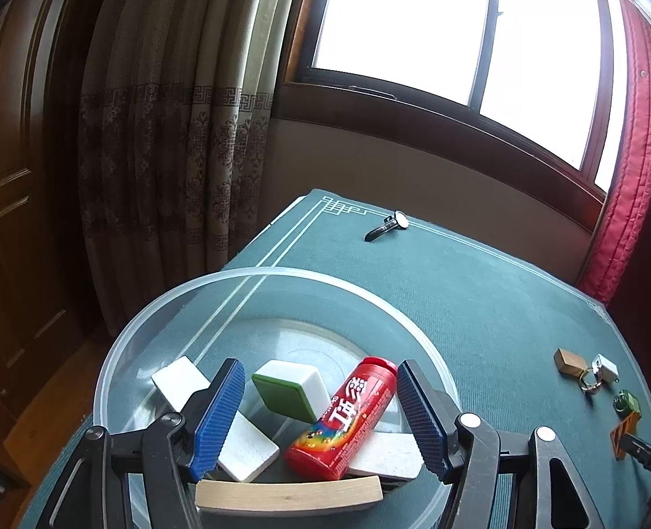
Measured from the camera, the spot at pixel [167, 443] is 5.7 cm away.
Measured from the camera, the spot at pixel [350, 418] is 13.4 cm away.
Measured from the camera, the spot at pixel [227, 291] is 22.0 cm away.
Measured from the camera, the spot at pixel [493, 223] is 69.2 cm away.
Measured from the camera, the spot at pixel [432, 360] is 18.1 cm away.
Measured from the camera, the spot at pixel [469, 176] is 66.2 cm away.
